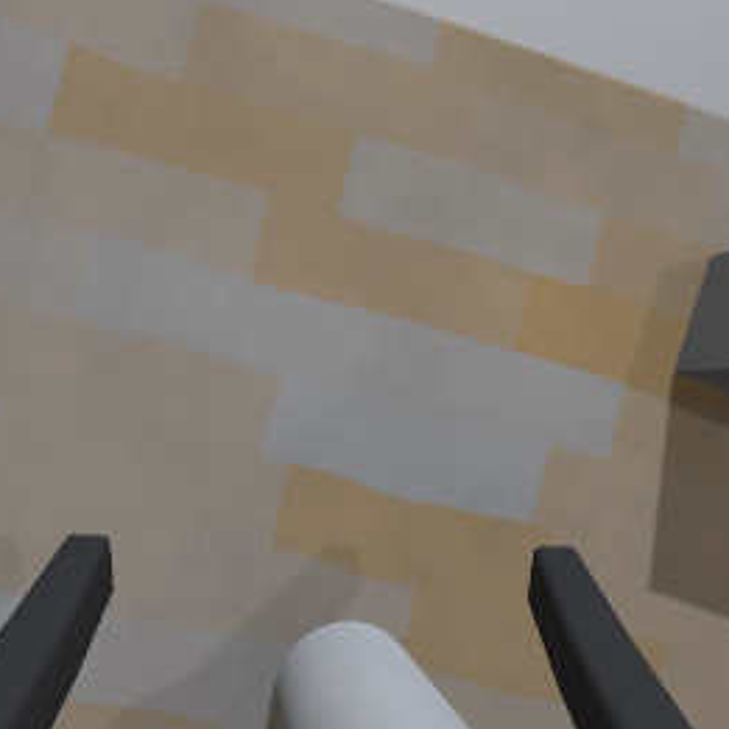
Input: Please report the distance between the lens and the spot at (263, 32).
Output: I'd say 7.2 in.
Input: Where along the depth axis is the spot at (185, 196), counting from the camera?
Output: Approximately 7.1 in.
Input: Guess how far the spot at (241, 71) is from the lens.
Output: 7.2 in.
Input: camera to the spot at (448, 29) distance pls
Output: The camera is 7.6 in from the spot at (448, 29).
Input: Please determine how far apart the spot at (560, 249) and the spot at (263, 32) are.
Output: Best guess: 3.3 in.
